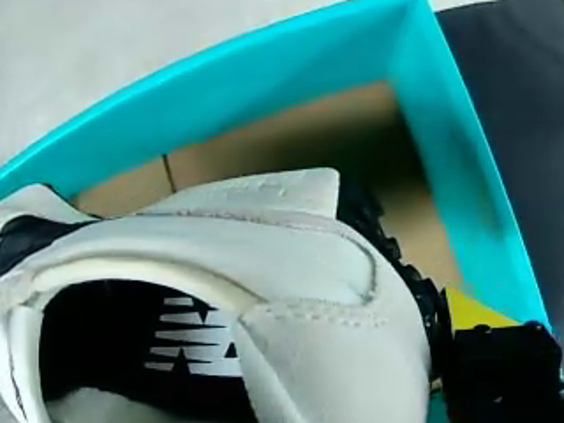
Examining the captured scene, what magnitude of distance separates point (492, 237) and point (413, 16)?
13.0 cm

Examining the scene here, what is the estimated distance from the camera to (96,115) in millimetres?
189

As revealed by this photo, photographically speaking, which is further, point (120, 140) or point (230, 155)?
point (230, 155)

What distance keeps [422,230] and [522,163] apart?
0.359 ft

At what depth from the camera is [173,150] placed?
318 millimetres

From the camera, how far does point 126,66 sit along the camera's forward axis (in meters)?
1.178

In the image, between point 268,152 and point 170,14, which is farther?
point 170,14

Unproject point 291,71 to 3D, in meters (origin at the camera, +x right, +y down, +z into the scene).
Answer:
(0.003, -0.084, 0.216)

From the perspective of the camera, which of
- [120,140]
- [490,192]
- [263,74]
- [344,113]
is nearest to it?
[490,192]

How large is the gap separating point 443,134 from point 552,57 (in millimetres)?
189

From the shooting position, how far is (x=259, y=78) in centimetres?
21.4

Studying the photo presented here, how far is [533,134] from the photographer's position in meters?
0.264

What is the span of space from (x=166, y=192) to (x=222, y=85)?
0.145m

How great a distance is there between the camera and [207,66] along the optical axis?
0.176 metres

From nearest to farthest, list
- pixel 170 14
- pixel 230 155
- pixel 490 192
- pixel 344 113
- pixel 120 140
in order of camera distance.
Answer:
pixel 490 192, pixel 120 140, pixel 344 113, pixel 230 155, pixel 170 14

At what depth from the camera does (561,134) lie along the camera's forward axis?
0.258m

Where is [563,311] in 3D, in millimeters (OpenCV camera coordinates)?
(253, 108, 269)

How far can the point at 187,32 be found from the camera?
1.127 meters

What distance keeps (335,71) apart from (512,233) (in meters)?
0.155

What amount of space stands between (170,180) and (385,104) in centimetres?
19.8

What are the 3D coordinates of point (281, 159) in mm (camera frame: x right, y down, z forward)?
(-1, -42, 301)

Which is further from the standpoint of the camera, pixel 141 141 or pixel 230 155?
pixel 230 155

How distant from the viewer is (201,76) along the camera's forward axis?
0.614 feet
